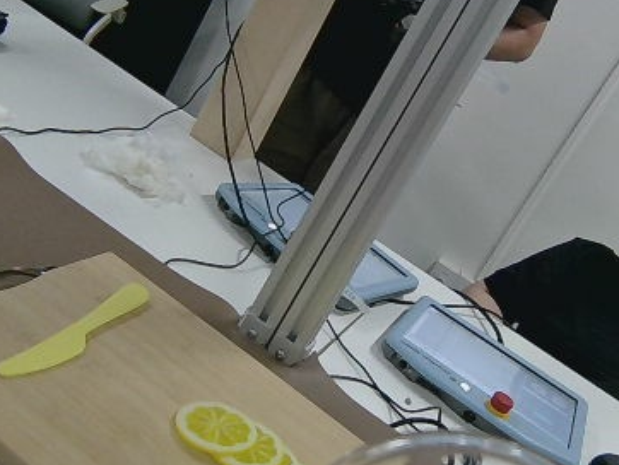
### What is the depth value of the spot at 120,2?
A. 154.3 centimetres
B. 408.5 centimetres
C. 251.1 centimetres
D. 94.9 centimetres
C.

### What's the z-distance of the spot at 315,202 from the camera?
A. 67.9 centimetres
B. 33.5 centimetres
A.

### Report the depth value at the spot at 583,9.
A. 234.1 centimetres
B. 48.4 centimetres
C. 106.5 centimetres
A.

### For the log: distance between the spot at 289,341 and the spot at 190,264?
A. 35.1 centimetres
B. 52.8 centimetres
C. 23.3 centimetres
A.

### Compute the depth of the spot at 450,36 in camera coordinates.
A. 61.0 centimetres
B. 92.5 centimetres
A.

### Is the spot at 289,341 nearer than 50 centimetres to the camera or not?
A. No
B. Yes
A.

